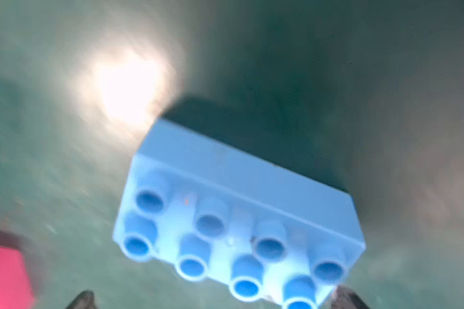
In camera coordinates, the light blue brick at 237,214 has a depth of 8.7 cm.
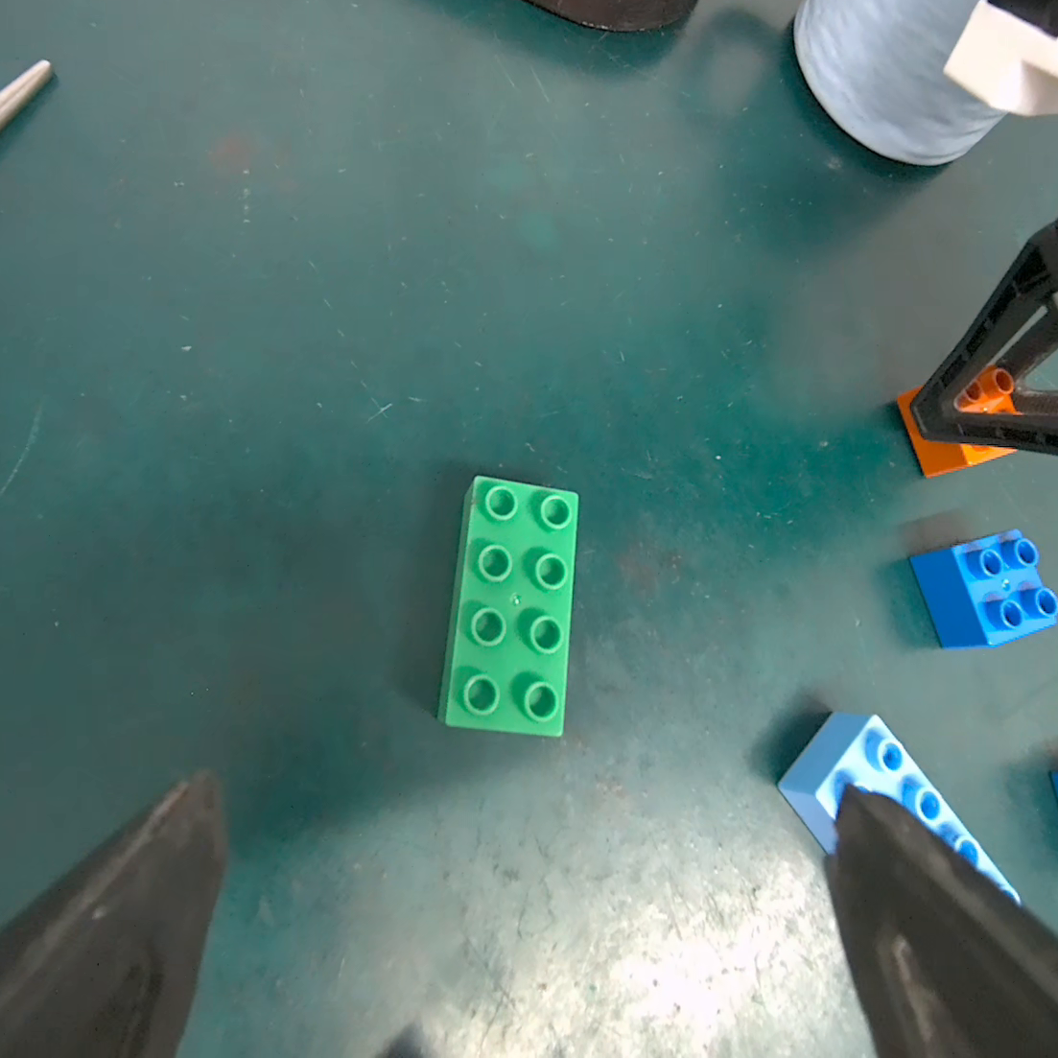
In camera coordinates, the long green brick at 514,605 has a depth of 17.7 cm.
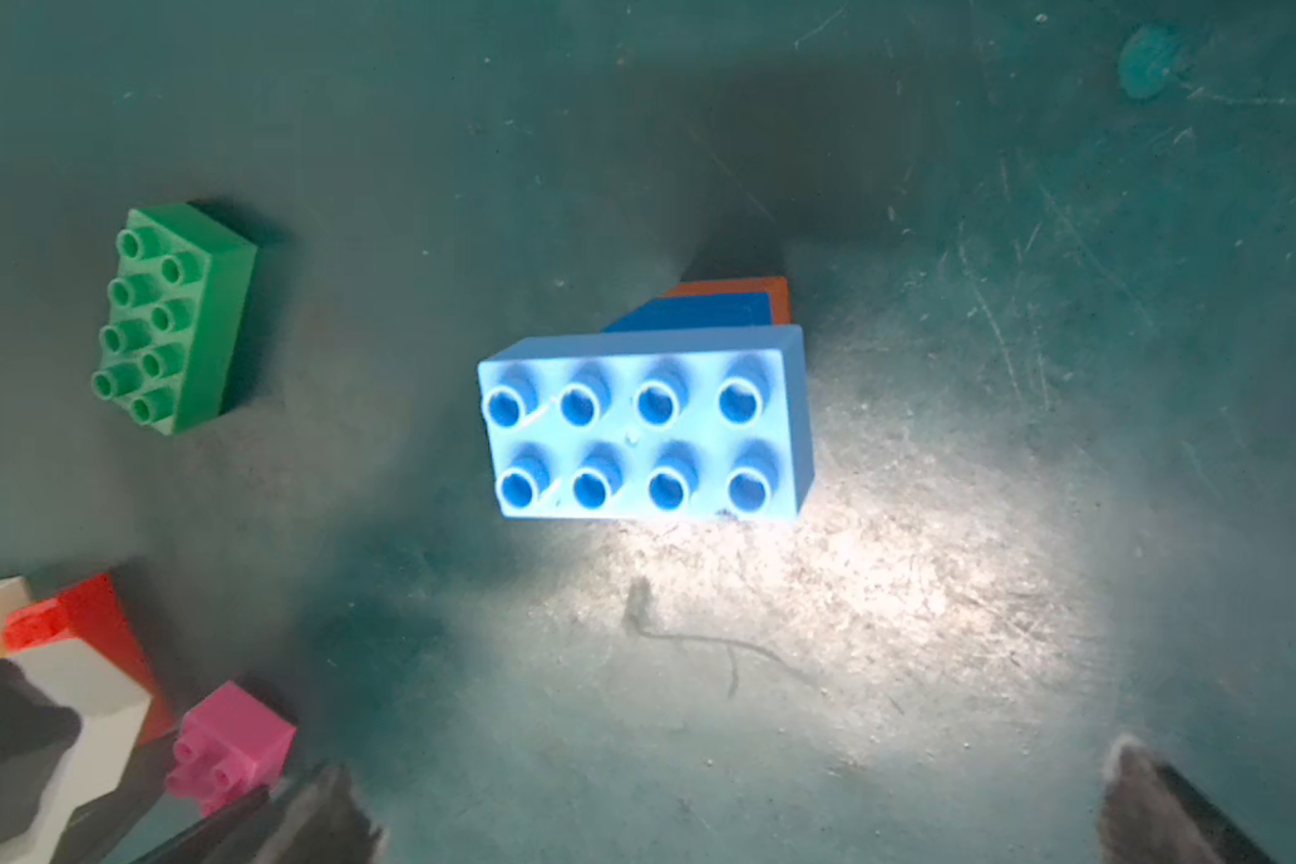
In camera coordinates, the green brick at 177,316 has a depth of 27.4 cm.
